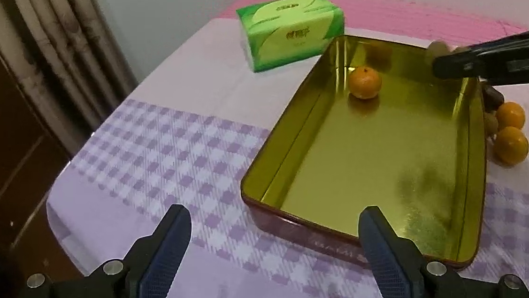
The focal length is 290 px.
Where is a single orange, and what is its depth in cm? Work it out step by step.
Pixel: (364, 82)
Edges: (364, 65), (364, 101)
Apparent size = 101 - 65 = 36 px
Physical size ≈ 4.0 cm
Distance from the camera = focal length × physical size / apparent size = 290 × 4.0 / 36 = 32.2 cm
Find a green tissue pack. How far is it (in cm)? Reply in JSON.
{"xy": [289, 31], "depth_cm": 35.4}
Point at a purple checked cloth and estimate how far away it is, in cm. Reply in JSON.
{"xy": [160, 153], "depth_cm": 30.8}
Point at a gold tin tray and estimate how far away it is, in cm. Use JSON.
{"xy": [296, 124], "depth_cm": 27.9}
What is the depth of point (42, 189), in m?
0.943
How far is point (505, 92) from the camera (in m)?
0.287
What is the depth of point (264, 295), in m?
0.192
